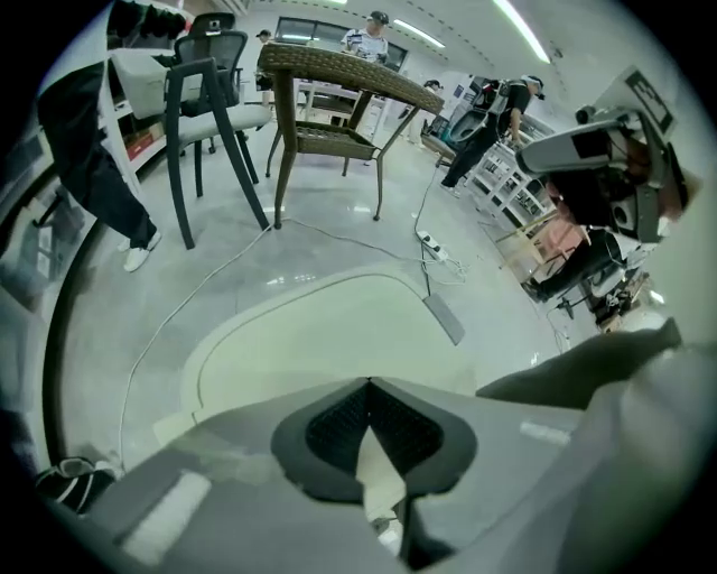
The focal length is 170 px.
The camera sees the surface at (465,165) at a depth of 1.443 m.
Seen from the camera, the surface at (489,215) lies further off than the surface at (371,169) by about 0.481 m.
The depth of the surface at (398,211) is 1.048 m.
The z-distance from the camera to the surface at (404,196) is 1.200 m.
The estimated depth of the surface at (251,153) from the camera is 1.005 m.
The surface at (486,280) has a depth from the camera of 0.973 m.
